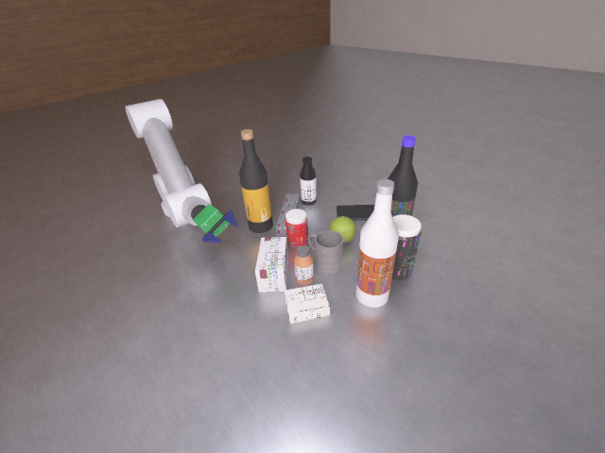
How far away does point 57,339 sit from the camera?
0.712 metres

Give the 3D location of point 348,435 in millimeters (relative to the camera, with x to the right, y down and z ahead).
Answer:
(75, 344, 536)

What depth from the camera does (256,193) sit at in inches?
35.47

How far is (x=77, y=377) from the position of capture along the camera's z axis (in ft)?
2.097

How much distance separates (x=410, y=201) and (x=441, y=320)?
11.43 inches

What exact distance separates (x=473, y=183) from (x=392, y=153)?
35.5 cm

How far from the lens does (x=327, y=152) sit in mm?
1422

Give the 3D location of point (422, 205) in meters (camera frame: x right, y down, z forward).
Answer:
(0.390, -0.069, 1.063)

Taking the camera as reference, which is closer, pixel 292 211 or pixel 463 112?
pixel 292 211

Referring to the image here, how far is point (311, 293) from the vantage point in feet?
2.441

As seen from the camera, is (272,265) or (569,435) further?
(272,265)

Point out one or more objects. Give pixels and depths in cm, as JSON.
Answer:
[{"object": "bottle", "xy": [377, 250], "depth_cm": 64.1}, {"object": "jar", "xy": [406, 245], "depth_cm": 73.0}, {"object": "box", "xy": [306, 303], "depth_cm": 72.1}]

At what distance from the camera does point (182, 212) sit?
84.8cm

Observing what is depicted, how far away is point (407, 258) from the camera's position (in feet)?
2.471

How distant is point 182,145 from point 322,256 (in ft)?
3.533

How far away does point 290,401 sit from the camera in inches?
22.97

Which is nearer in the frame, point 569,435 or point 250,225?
point 569,435

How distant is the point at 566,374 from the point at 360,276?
0.411m
